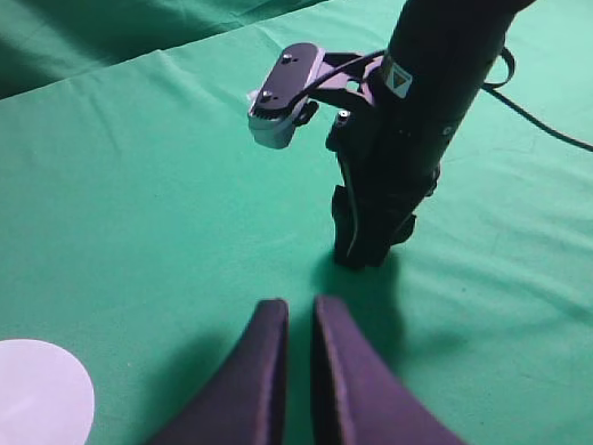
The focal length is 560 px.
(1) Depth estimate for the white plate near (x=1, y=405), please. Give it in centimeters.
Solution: 35.2 centimeters, roughly.
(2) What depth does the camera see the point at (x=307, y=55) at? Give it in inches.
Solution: Around 11.9 inches.
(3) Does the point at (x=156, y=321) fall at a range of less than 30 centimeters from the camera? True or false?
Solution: false
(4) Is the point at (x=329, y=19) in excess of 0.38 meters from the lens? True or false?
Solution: true
